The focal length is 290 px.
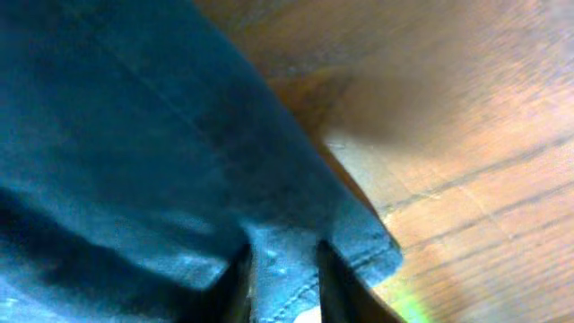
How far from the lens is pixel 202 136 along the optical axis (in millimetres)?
70

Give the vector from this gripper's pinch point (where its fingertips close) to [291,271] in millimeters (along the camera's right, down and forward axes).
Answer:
(2, 2, 2)

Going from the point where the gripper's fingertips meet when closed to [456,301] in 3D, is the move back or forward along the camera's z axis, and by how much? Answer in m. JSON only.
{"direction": "forward", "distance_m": 0.028}

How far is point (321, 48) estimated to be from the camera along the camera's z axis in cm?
6.6

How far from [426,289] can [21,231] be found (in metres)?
0.14

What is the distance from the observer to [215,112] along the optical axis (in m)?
0.07

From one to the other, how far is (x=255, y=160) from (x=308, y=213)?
0.95 inches

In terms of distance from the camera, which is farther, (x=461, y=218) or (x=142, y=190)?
(x=461, y=218)

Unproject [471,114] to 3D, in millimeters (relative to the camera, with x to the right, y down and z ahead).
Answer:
(50, -12, 78)

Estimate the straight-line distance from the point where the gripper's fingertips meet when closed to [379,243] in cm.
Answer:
3.3

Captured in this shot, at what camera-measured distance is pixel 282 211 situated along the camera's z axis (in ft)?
0.28

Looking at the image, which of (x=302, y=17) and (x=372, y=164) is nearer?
(x=302, y=17)

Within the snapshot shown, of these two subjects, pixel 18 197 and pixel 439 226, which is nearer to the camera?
pixel 18 197

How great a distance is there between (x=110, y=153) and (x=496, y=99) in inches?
3.89

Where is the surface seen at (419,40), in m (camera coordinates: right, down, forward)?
(0.031, -0.028, 0.067)

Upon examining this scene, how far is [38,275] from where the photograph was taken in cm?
8.0

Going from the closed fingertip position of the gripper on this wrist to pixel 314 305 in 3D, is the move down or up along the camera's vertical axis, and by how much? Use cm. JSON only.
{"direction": "down", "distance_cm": 2.0}

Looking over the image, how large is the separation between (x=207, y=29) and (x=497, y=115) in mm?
78

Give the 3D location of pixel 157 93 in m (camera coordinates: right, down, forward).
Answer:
(-0.028, -0.014, 0.063)

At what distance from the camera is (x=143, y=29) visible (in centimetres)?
5.7

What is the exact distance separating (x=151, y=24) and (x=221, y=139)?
2.8cm

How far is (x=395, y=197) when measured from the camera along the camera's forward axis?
0.09m

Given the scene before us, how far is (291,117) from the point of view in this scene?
0.07 metres

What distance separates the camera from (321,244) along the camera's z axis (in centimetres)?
9.2
